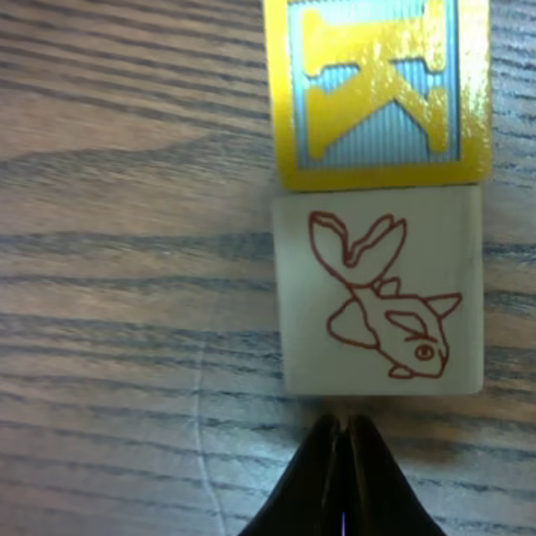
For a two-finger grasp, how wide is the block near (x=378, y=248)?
2.9 centimetres
